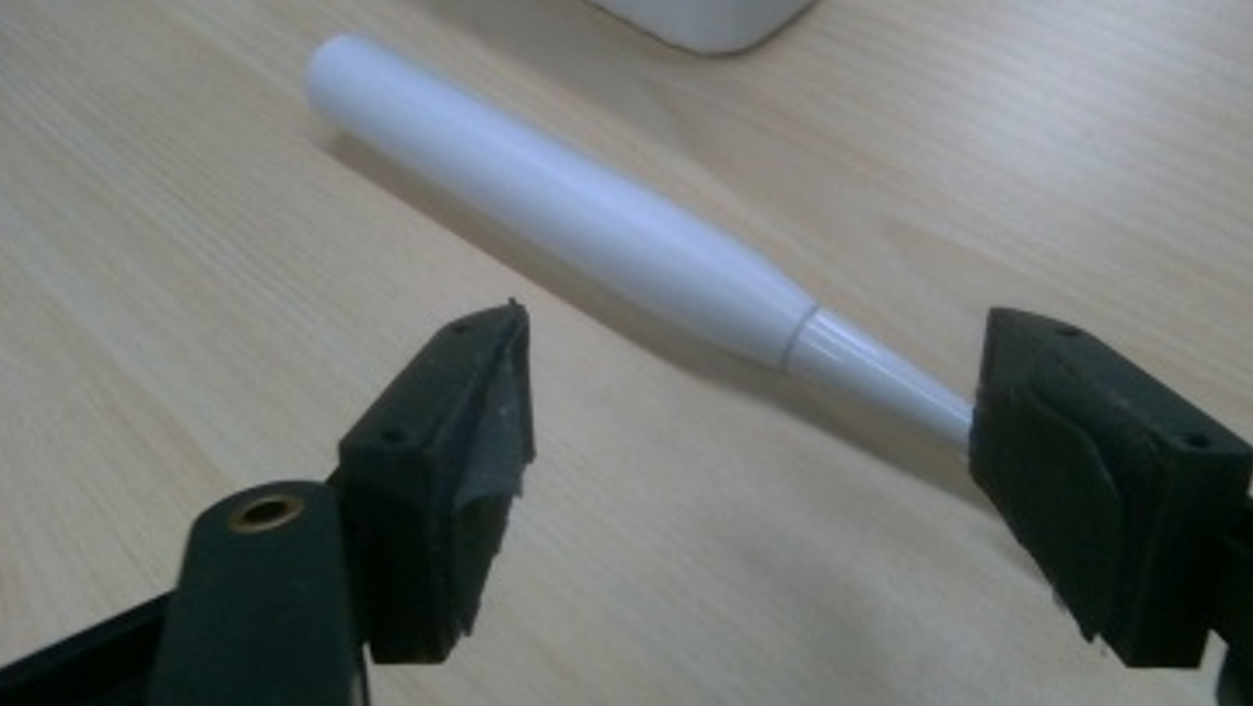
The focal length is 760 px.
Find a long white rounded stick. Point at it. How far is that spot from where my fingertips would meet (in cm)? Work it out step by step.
Where the fingertips would meet: at (743, 348), depth ≈ 11.2 cm
Long white rounded stick: at (569, 205), depth ≈ 17.8 cm
Ahead = object depth − fingertip depth = 17.8 − 11.2 = 6.6 cm
Right of the fingertips ≈ -3.6 cm
Down from the fingertips ≈ -3.0 cm
Straight-line distance = √(ahead² + right² + down²) = √(6.6² + (-3.6)² + (-3.0)²) = 8.1 cm
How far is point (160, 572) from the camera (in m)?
0.153
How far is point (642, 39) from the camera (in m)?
0.240
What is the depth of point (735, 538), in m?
0.155
